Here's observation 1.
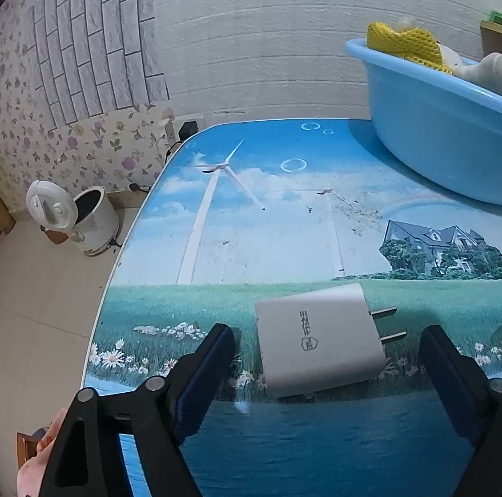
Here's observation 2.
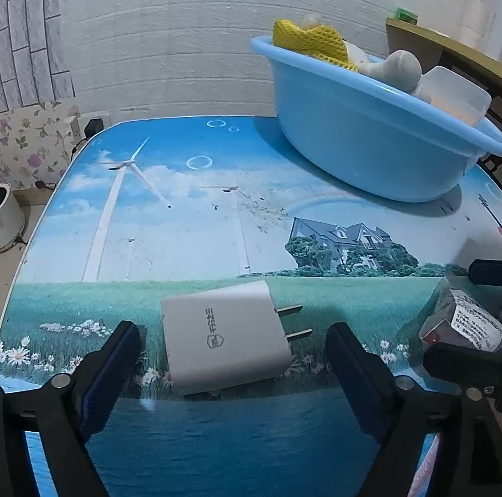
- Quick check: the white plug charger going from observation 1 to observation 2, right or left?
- left
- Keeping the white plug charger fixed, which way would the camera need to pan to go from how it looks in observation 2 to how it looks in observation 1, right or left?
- left
